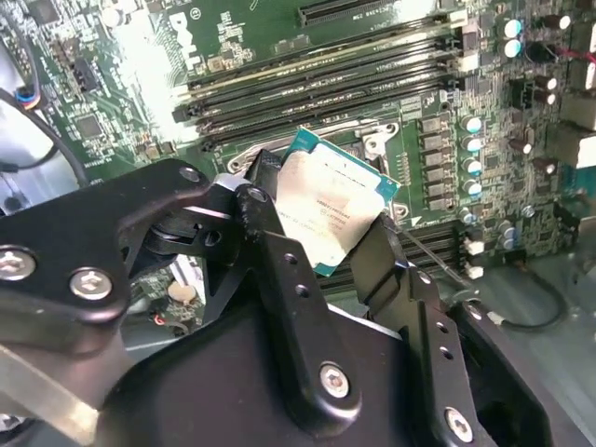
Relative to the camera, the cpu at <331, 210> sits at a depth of 6 inches.
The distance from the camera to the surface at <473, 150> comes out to 8 inches.
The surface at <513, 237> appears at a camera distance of 10 inches.
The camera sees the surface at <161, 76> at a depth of 8 inches.
